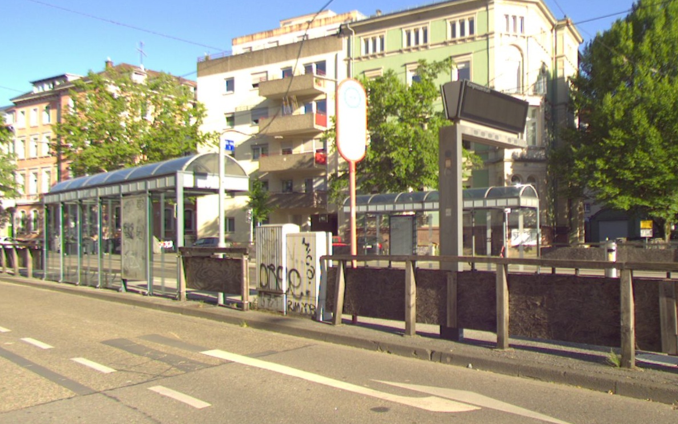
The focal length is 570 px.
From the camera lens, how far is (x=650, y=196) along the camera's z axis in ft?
101

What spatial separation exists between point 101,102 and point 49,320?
37454 millimetres

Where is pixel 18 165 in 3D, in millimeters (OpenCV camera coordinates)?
(-33737, -4751, 65764)

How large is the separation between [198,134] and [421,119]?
2319 cm

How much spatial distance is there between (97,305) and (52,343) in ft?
14.6

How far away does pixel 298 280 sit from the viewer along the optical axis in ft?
29.7

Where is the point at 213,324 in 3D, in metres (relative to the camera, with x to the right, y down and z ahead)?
(-2.03, 1.81, 9.68)

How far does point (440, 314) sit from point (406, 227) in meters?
15.9

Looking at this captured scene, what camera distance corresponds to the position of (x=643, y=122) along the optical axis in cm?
2671

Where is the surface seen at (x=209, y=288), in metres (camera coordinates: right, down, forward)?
(-2.38, 1.40, 11.04)

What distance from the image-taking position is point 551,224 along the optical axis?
126ft

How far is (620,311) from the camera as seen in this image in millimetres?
5291

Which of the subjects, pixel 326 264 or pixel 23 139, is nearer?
pixel 326 264

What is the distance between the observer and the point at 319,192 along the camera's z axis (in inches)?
1628

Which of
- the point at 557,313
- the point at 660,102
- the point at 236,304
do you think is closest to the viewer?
the point at 557,313

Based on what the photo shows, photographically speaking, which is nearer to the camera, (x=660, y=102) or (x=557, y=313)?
(x=557, y=313)

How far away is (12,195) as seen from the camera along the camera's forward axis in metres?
60.2

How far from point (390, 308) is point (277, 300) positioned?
2.51 meters

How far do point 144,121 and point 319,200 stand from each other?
1849cm

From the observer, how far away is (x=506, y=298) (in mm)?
6149

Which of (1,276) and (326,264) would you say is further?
(1,276)

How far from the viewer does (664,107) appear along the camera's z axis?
86.0 ft

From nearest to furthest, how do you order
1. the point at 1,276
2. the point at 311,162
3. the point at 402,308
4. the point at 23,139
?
the point at 402,308 → the point at 1,276 → the point at 311,162 → the point at 23,139
